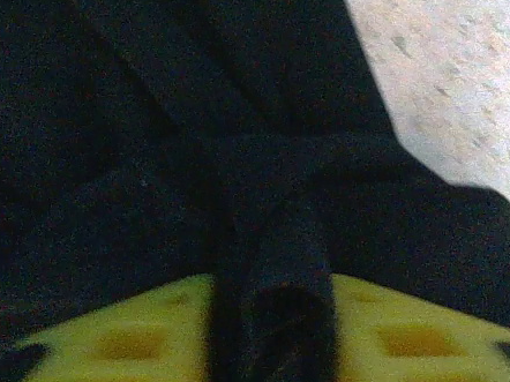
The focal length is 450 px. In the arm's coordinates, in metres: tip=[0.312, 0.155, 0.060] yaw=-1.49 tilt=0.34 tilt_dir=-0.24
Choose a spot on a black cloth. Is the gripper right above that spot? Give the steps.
Black cloth: at (137, 106)
Spot straight below the gripper: (249, 219)
Offset right in the picture ≈ -0.032 m
Offset up in the picture ≈ 0.036 m
Picture right, in the arm's axes = (cos(yaw), sin(yaw)) = (cos(-1.49), sin(-1.49)) = (0.081, -0.997)
Picture up, in the arm's axes = (-sin(yaw), cos(yaw)) = (0.997, 0.081)
Move = offset right * picture right + offset up * picture up = -0.032 * (0.081, -0.997) + 0.036 * (0.997, 0.081) = (0.033, 0.035) m
Target = tip + move = (0.312, 0.155) + (0.033, 0.035) = (0.345, 0.190) m
Length of the move = sqrt(0.033^2 + 0.035^2) = 0.048 m
Lined up (within 0.02 m)? 0.048 >= 0.02, so no
